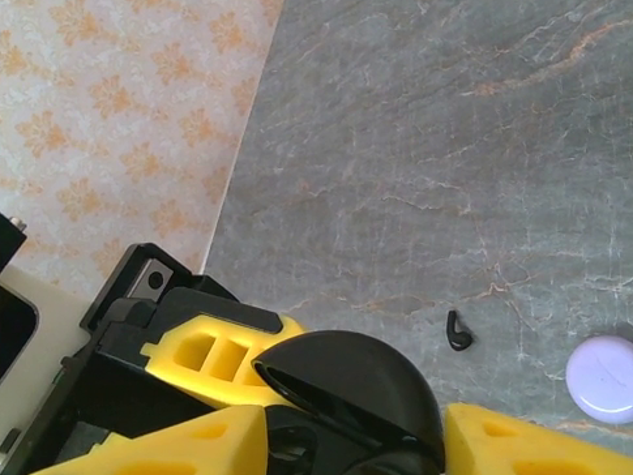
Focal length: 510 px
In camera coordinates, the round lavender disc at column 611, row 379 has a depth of 27.9 centimetres.
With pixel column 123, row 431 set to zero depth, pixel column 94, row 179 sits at 54.6 centimetres.
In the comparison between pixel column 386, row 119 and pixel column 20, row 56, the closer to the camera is pixel column 386, row 119.
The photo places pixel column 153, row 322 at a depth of 14.9 centimetres.
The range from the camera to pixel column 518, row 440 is 7.3 centimetres.
